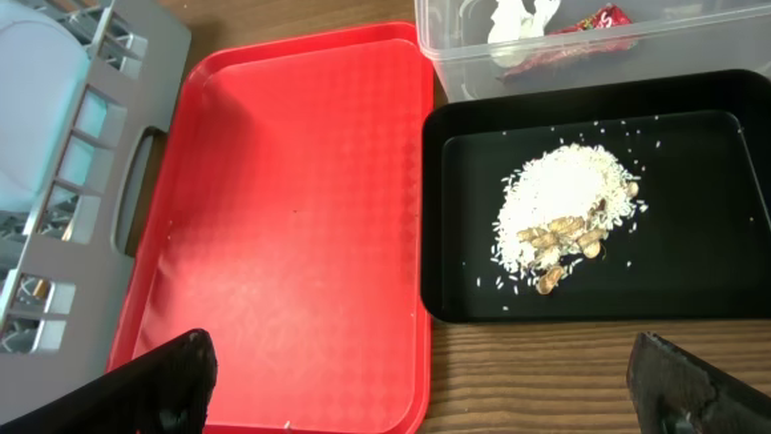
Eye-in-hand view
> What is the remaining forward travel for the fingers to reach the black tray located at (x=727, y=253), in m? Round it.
Roughly 0.20 m.
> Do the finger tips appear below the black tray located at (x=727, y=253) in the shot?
Yes.
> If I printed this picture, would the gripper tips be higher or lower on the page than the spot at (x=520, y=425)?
The gripper tips are higher in the picture.
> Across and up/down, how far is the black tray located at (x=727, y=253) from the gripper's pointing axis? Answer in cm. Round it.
The gripper should go 22 cm to the right and 10 cm down.
